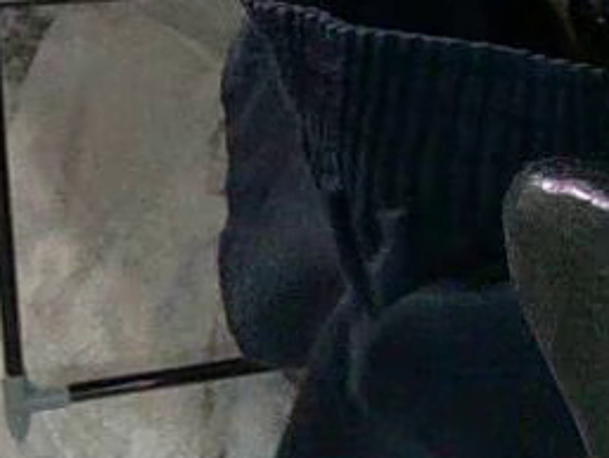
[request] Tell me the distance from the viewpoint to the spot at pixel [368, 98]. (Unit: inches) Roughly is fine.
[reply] 7 in
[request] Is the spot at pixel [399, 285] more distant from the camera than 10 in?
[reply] no
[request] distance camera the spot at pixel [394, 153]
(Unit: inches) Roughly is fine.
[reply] 7 in
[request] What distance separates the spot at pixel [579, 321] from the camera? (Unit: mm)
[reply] 97 mm
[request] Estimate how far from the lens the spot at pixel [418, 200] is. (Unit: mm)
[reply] 177 mm
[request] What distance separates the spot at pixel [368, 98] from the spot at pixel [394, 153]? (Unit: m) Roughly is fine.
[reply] 0.01 m
